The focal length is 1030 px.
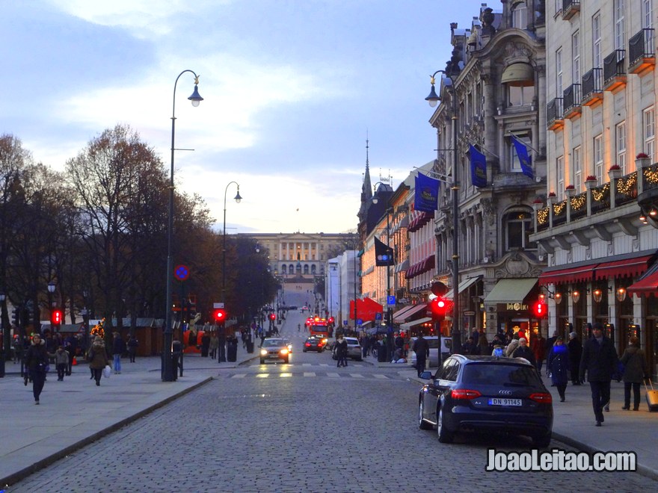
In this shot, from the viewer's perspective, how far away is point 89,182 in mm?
59406

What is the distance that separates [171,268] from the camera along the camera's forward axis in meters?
36.0

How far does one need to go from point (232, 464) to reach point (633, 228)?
19140mm

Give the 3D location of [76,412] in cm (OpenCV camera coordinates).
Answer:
(-546, 360, 2225)

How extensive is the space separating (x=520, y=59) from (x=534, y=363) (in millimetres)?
25062

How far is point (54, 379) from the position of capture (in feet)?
122

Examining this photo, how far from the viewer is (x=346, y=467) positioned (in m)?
13.4

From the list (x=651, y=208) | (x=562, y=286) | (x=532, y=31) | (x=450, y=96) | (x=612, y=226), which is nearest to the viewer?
(x=651, y=208)

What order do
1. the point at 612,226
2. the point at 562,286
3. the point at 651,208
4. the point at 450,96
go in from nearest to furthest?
the point at 651,208, the point at 612,226, the point at 562,286, the point at 450,96

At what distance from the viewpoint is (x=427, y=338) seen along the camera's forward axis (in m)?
48.9

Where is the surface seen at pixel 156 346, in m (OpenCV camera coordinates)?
(-11.89, 6.94, 70.94)

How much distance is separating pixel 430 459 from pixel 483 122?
4119 cm

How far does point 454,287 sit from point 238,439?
20.5 metres

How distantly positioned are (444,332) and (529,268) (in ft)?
46.0

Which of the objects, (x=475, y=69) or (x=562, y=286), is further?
(x=475, y=69)

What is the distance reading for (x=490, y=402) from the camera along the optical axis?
15805mm

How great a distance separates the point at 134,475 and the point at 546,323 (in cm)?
3307

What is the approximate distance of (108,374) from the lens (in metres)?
36.0

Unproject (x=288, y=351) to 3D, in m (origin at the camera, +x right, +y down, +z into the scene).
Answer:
(-2.24, 5.89, 57.62)

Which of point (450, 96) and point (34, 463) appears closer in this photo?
point (34, 463)

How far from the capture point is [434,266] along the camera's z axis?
71.0 m

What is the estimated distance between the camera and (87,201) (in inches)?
2338

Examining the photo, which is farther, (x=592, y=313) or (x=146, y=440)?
(x=592, y=313)
